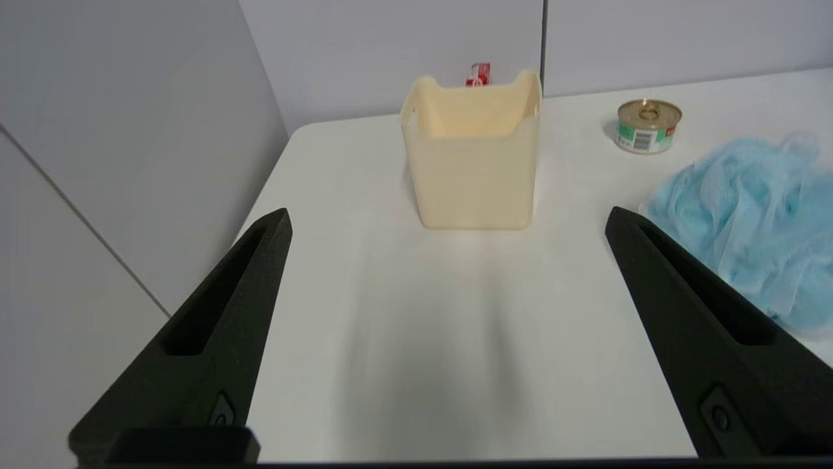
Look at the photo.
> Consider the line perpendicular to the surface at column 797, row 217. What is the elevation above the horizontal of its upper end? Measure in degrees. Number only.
65
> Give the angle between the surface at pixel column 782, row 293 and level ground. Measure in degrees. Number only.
80
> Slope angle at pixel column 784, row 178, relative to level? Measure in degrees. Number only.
32
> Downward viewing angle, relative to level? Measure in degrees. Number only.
41
